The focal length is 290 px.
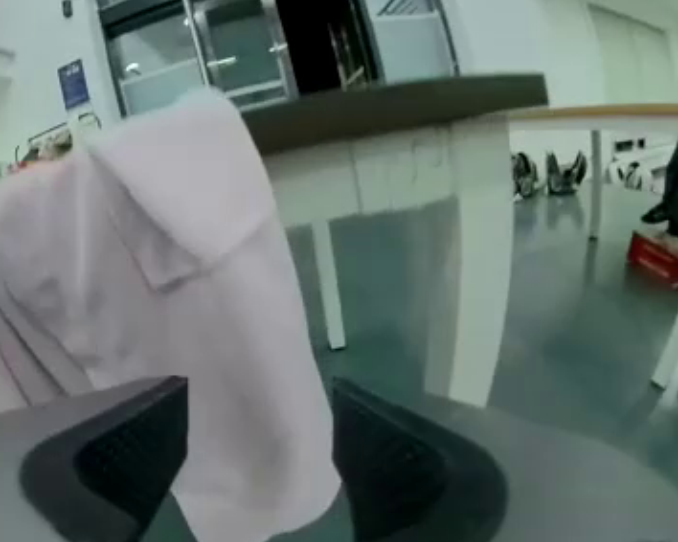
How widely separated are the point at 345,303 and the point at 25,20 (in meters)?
3.95

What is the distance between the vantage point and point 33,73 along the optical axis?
134.5cm

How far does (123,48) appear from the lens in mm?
1822

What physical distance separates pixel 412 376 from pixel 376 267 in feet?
2.91

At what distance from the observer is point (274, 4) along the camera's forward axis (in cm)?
203.4

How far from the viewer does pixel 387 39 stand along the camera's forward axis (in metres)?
2.47

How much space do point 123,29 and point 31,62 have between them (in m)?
1.02

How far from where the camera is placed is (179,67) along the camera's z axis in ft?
6.80

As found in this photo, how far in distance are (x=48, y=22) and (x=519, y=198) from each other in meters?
4.82

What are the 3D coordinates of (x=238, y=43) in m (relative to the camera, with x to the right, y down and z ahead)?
(-0.824, -2.156, 2.115)

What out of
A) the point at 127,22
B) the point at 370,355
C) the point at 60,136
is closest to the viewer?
the point at 370,355

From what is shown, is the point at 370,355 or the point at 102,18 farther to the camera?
the point at 102,18

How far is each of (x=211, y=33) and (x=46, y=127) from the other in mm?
1895

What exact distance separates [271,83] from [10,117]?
2.78 metres

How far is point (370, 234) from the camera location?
236.2 centimetres

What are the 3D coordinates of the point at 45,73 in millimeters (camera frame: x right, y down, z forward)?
(-2636, -1873, 1396)

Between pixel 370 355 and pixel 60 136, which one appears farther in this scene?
pixel 60 136

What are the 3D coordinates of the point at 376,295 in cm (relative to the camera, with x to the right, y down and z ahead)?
(19.2, 12.7, 152.3)

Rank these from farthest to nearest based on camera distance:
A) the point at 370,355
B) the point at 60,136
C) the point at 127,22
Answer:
1. the point at 127,22
2. the point at 60,136
3. the point at 370,355

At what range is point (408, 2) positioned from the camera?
2432 mm

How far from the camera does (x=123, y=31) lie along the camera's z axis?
1.75 m

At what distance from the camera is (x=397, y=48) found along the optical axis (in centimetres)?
252.8
